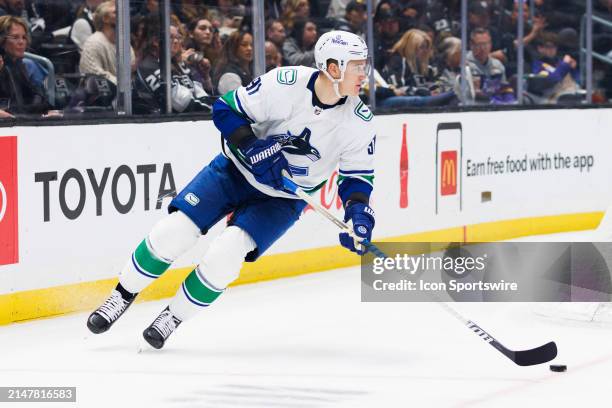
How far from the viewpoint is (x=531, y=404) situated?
8062 mm

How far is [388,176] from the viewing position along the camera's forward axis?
15.7 meters

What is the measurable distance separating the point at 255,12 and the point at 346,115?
181 inches

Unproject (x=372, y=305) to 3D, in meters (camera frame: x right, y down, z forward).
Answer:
(0.31, 0.48, 12.39)

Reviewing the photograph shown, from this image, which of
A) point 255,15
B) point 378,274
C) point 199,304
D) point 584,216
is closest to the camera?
point 199,304

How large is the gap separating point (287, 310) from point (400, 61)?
447cm

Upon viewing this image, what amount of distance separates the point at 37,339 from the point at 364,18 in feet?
19.1

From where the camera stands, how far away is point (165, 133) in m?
12.9

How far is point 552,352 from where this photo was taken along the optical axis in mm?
9055

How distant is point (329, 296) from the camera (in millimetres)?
13117

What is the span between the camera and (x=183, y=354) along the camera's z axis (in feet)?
32.2

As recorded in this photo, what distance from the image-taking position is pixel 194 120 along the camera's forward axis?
524 inches

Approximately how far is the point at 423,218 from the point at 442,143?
1.80 feet

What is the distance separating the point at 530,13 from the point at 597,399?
10.8 m

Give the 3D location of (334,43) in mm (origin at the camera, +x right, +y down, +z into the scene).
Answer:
(104, -585, 9586)

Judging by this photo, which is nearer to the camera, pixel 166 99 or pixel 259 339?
pixel 259 339

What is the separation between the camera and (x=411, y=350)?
1009cm

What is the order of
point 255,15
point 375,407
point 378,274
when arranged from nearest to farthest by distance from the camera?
point 375,407 → point 378,274 → point 255,15

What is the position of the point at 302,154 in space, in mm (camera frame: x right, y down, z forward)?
(-13, -186, 9914)

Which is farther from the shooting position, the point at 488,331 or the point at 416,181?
the point at 416,181

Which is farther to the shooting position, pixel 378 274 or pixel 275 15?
pixel 275 15

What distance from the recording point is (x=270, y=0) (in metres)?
14.6

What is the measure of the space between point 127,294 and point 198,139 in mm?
3565
